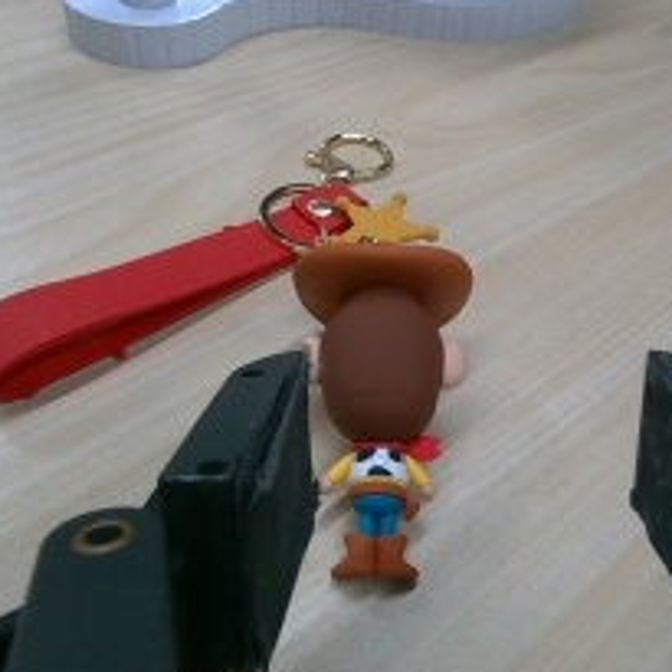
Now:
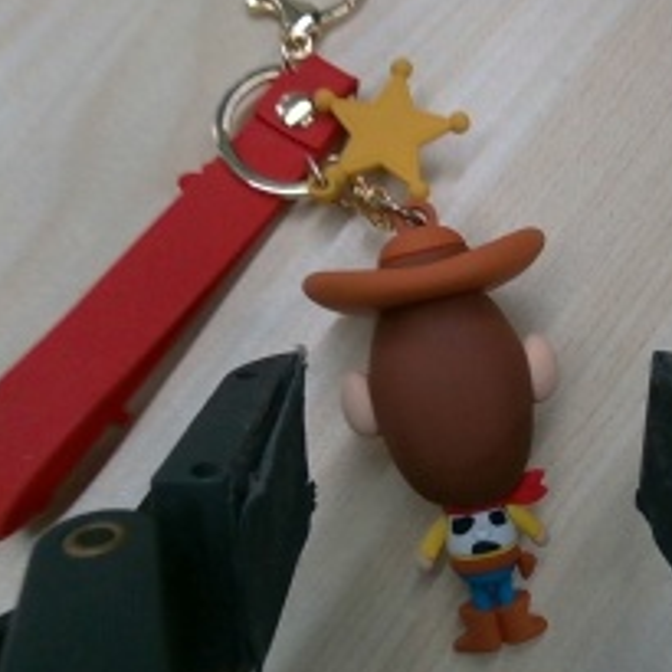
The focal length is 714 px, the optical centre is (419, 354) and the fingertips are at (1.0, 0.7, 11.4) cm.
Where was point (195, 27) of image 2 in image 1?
[266, 162]
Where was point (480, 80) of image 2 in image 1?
[466, 224]
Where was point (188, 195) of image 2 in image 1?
[225, 234]
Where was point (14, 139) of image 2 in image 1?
[116, 185]
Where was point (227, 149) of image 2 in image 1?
[264, 218]
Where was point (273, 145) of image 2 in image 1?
[298, 223]
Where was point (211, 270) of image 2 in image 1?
[224, 275]
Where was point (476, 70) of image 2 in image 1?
[464, 219]
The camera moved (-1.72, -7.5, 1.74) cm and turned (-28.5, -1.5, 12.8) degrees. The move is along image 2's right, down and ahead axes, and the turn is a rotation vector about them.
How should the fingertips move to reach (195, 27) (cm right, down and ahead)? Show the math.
Match in image 1: (266, 162)
Lens distortion: small
Without the rotation = (266, 162) rotated by (28.5, 1.5, -12.8) degrees = (143, -260)
Shift in y = -260 - 27 = -287 px
Pixels from centre = -260 - 354 = -614 px
Depth = (focal length * move down - pixels from centre * move ahead) / shift = (714 * (-7.5) - (-614) * 1.74) / (-287) = (-5355 - (-1068.36)) / (-287) = -4286.64 / (-287) = 14.9 cm
Right of the camera = (x - centre x) * depth / focal length = (195 - 419) * 14.9 / 714 = -4.7 cm
Down from the camera = (y - centre y) * depth / focal length = (27 - 354) * 14.9 / 714 = -6.8 cm
Offset = (right, down, depth) - fingertips = (-4.7, -6.8, 14.9) - (1.0, 0.7, 11.4) = (-5.7, -7.5, 3.5) cm
Between the fingers? no
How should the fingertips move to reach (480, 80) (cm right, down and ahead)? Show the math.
Match in image 1: (466, 224)
Lens distortion: small
Without the rotation = (466, 224) rotated by (28.5, 1.5, -12.8) degrees = (415, -230)
Shift in y = -230 - 80 = -310 px
Pixels from centre = -230 - 354 = -584 px
Depth = (focal length * move down - pixels from centre * move ahead) / shift = (714 * (-7.5) - (-584) * 1.74) / (-310) = (-5355 - (-1016.16)) / (-310) = -4338.84 / (-310) = 14.0 cm
Right of the camera = (x - centre x) * depth / focal length = (480 - 419) * 14.0 / 714 = 1.2 cm
Down from the camera = (y - centre y) * depth / focal length = (80 - 354) * 14.0 / 714 = -5.4 cm
Offset = (right, down, depth) - fingertips = (1.2, -5.4, 14.0) - (1.0, 0.7, 11.4) = (0.2, -6.1, 2.6) cm
Between the fingers? no
